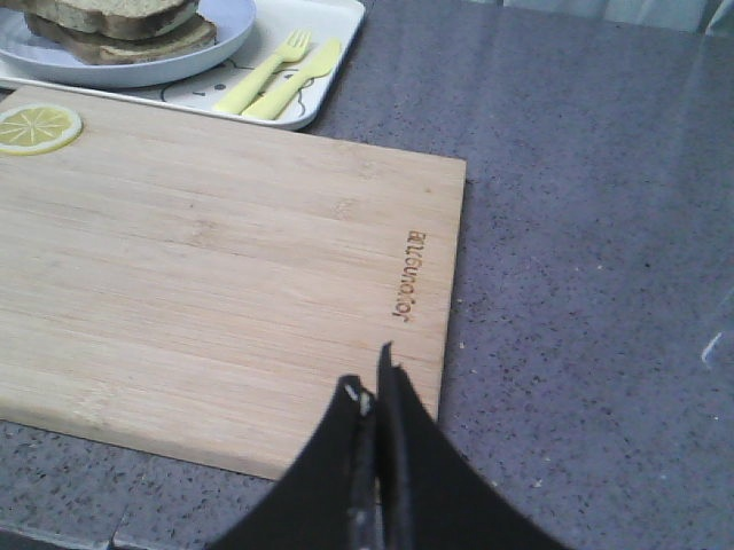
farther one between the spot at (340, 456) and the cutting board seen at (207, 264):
cutting board seen at (207, 264)
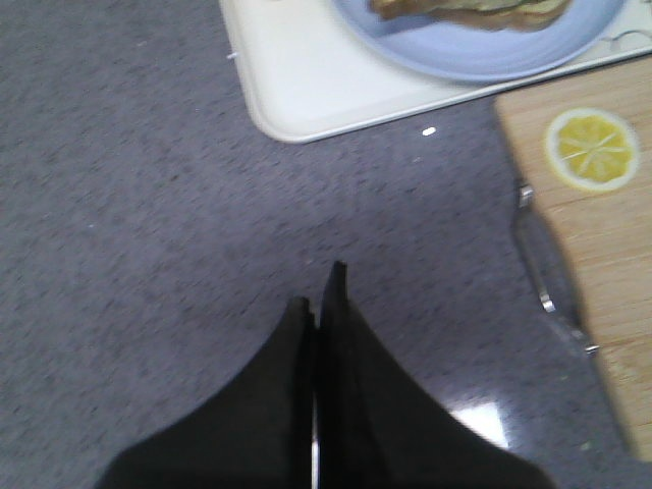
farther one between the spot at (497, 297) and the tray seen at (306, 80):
tray seen at (306, 80)
